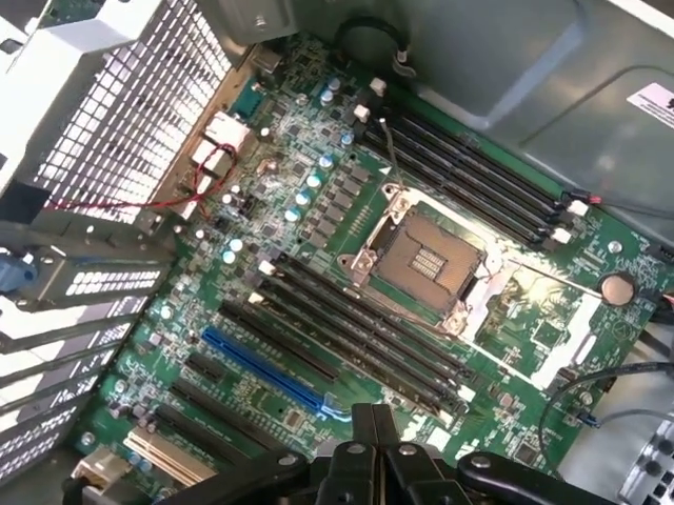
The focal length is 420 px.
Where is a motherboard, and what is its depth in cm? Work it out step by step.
Location: (377, 258)
Edges: (173, 229), (538, 453)
Span in pixels = √((538 - 173)² + (453 - 229)²) = 428 px
Actual span ≈ 28.3 cm
Depth = focal length × actual span / span in pixels = 420 × 28.3 / 428 = 27.8 cm
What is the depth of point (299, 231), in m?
0.280
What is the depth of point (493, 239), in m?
0.276
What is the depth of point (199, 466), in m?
0.272
